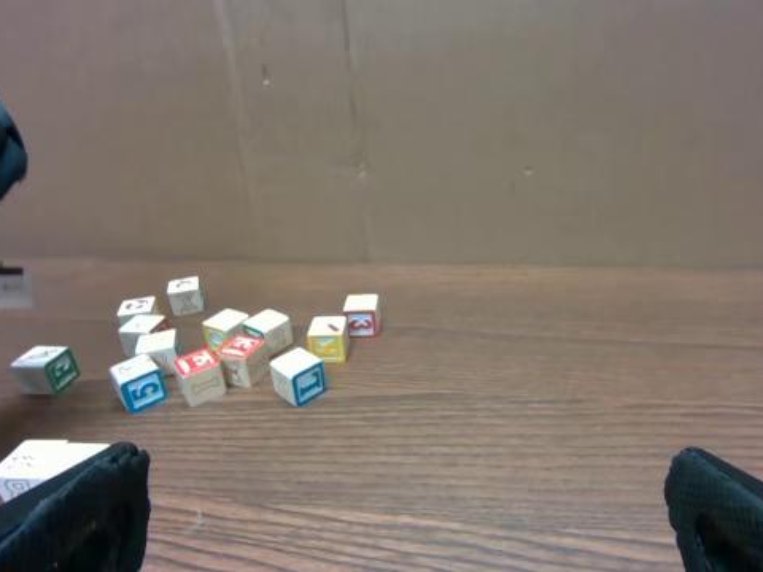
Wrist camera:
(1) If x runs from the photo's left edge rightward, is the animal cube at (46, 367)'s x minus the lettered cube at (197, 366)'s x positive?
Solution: no
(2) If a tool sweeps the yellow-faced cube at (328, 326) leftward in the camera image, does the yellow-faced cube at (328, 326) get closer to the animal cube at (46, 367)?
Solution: yes
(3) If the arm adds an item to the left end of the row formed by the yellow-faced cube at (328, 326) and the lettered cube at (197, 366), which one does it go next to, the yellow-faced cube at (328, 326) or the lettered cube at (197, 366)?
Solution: the lettered cube
